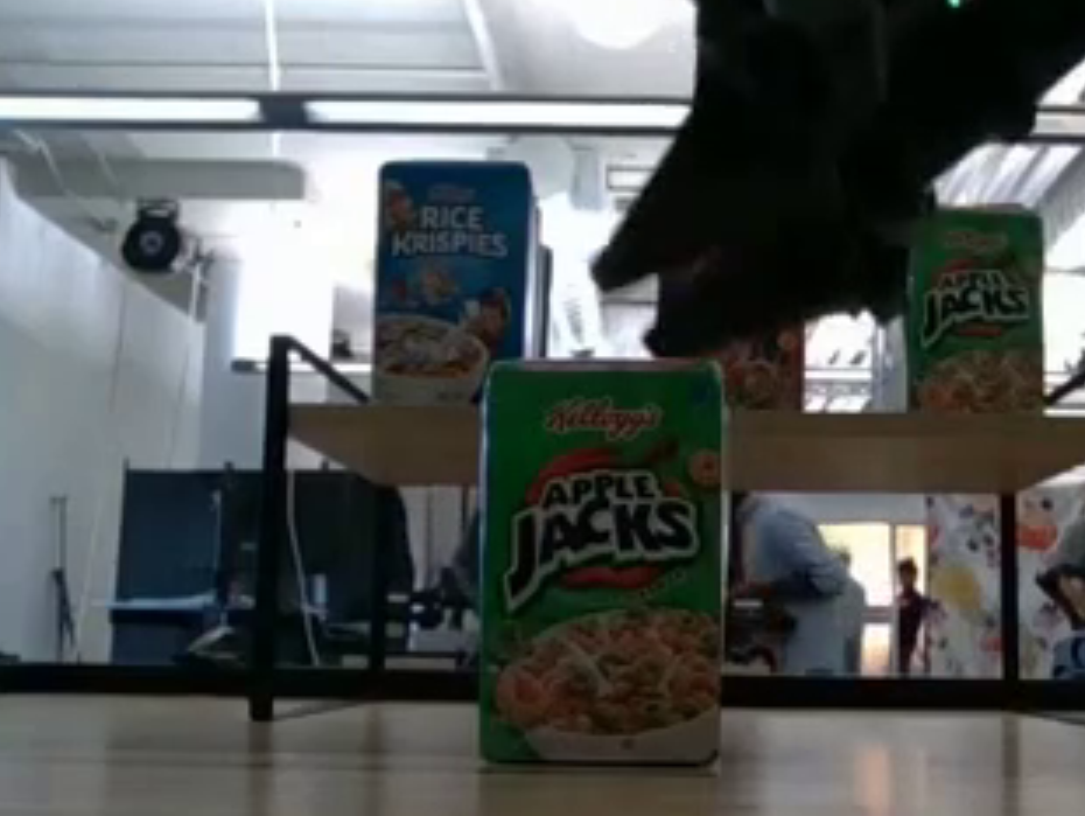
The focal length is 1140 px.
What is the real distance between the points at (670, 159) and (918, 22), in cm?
8.6
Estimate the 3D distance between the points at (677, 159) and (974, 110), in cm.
9.5
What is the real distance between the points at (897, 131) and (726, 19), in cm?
9.0
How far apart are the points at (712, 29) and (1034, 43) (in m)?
0.10
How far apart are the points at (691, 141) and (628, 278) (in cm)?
4.4
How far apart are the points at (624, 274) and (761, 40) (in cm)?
7.7
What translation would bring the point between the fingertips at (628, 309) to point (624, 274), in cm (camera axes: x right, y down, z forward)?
0.0, -0.4, -3.3
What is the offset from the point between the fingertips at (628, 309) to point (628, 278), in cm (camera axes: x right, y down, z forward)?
0.1, -0.3, -3.4
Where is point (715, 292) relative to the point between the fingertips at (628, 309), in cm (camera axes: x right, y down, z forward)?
3.0, -1.1, 2.5
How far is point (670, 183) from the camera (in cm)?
34.1
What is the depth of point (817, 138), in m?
0.32
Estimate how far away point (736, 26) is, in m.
0.39
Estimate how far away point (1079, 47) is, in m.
0.35
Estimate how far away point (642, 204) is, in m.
0.35
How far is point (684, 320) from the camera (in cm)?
40.6
